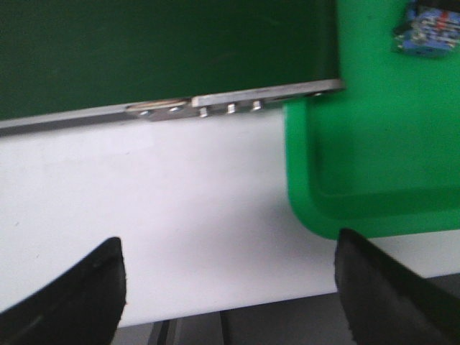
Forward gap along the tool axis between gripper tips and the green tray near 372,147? 5.8in
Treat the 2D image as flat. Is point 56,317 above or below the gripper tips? Below
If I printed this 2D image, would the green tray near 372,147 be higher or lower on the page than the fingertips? Higher
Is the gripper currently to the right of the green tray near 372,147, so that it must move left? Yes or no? No
